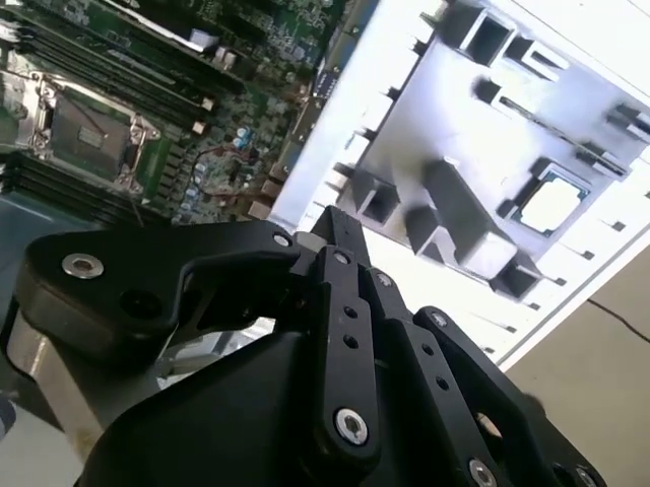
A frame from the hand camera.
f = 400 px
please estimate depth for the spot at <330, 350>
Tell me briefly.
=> The spot at <330, 350> sits about 7.6 centimetres away.
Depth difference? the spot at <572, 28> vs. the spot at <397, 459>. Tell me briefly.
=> Roughly 24.2 centimetres.
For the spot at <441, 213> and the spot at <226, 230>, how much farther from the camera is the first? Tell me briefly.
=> It's 21.9 centimetres deeper.
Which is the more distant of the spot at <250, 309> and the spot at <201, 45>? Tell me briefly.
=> The spot at <201, 45>, it's more distant.
